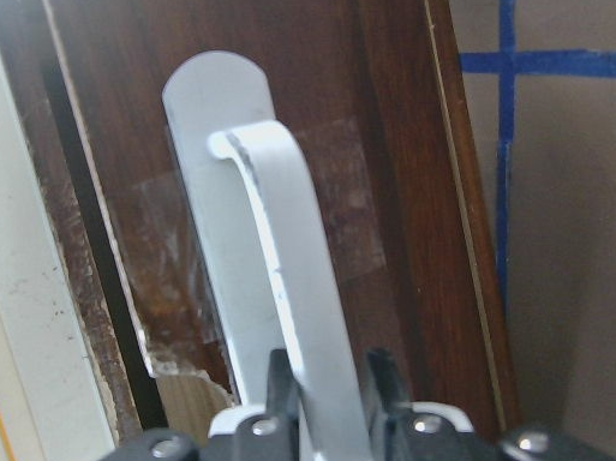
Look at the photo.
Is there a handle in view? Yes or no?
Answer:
yes
